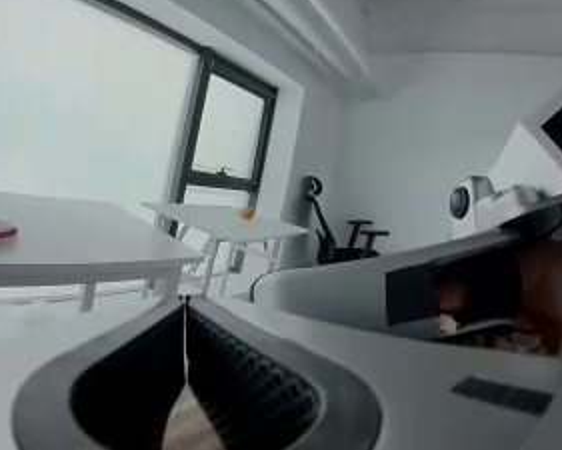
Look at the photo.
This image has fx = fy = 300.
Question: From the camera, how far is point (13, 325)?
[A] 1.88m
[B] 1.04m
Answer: [B]

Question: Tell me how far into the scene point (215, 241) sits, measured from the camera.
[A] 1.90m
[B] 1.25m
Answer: [B]

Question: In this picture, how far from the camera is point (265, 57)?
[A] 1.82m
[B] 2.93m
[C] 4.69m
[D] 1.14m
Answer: [A]

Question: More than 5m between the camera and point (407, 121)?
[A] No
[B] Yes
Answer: [A]

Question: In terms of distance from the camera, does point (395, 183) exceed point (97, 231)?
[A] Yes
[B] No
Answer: [A]

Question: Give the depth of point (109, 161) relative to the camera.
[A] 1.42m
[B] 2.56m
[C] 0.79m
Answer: [A]

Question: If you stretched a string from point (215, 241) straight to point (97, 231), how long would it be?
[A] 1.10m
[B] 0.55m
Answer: [B]

